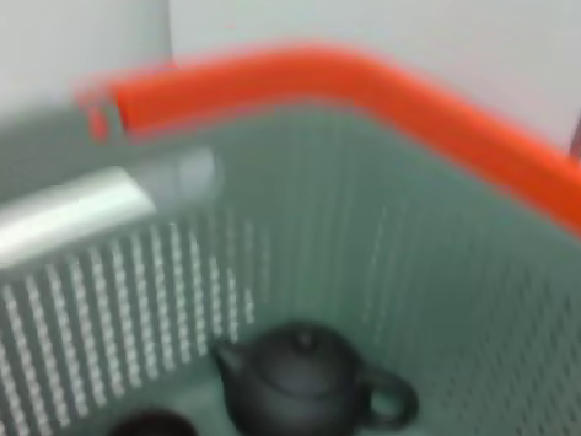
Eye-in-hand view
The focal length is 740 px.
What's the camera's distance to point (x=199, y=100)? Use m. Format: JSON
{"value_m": 0.335}
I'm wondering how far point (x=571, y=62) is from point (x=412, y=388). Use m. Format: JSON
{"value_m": 0.198}
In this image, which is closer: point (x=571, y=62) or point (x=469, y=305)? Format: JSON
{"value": "point (x=571, y=62)"}
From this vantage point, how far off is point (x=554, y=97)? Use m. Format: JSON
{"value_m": 0.304}
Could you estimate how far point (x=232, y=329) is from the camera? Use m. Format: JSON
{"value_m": 0.418}
